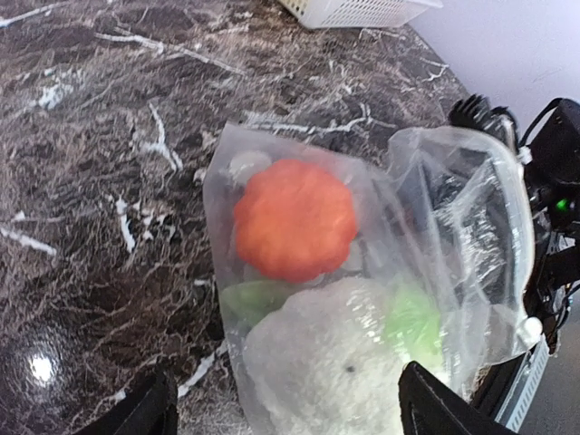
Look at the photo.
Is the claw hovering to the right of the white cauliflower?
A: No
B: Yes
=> A
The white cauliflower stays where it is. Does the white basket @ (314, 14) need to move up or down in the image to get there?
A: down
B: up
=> A
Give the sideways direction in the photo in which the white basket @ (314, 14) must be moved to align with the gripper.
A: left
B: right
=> A
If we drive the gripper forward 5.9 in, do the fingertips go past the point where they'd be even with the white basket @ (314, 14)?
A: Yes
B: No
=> B
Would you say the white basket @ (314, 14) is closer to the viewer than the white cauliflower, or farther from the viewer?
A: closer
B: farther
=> B
